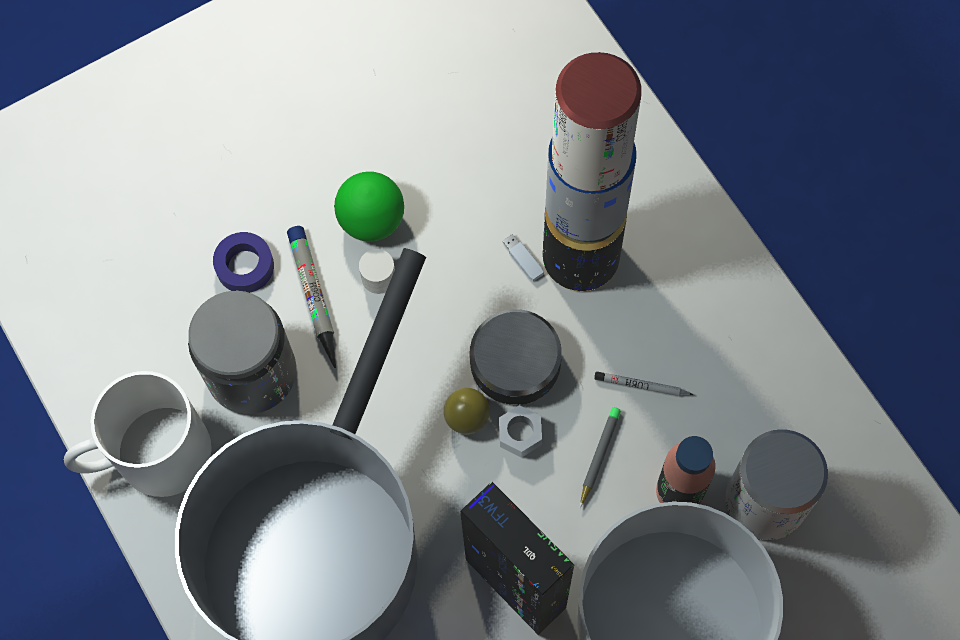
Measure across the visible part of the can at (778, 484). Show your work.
Real span ~ 7.2 cm
Edges: (741, 457), (811, 509)
Span in the image = sqrt((811 - 741)**2 + (509 - 457)**2) = 87 px
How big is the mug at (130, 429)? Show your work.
Real span ~ 11.1 cm
Edges: (93, 408), (199, 469)
Span in the image = sqrt((199 - 93)**2 + (469 - 408)**2) = 122 px
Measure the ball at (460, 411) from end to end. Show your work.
Real span ~ 4.2 cm
Edges: (443, 411), (489, 411)
Span in the image = 489 - 443 = 46 px
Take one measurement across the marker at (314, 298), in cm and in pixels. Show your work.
Real span ~ 14.6 cm
Edges: (294, 226), (334, 367)
Span in the image = sqrt((334 - 294)**2 + (367 - 226)**2) = 147 px
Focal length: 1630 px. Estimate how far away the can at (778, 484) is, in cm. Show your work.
Distance = focal length * real span / span in the image = 1630 * 7.2 / 87 = 134.9 cm
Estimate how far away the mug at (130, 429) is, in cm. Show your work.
Distance = focal length * real span / span in the image = 1630 * 11.1 / 122 = 148.3 cm
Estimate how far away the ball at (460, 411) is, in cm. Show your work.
Distance = focal length * real span / span in the image = 1630 * 4.2 / 46 = 148.8 cm
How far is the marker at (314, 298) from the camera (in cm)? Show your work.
Distance = focal length * real span / span in the image = 1630 * 14.6 / 147 = 161.9 cm
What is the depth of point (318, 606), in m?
1.455
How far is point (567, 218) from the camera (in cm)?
141.9
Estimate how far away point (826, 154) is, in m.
2.579
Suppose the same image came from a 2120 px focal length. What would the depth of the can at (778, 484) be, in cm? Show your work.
Distance = focal length * real span / span in the image = 2120 * 7.2 / 87 = 175.4 cm
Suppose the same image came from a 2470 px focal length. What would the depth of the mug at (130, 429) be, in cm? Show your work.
Distance = focal length * real span / span in the image = 2470 * 11.1 / 122 = 224.7 cm
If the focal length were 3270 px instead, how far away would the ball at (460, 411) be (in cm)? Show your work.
Distance = focal length * real span / span in the image = 3270 * 4.2 / 46 = 298.6 cm
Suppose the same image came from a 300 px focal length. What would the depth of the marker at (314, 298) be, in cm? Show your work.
Distance = focal length * real span / span in the image = 300 * 14.6 / 147 = 29.8 cm
